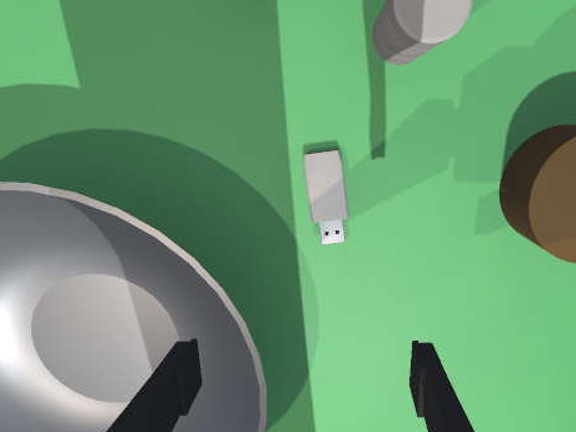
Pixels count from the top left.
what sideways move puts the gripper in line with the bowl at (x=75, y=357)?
left 13.4cm
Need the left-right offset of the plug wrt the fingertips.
right 0.5cm
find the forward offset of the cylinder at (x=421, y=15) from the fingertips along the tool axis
about 2.9cm
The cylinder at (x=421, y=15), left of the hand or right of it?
right
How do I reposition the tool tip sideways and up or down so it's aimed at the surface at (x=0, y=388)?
left 17.3cm, down 6.7cm
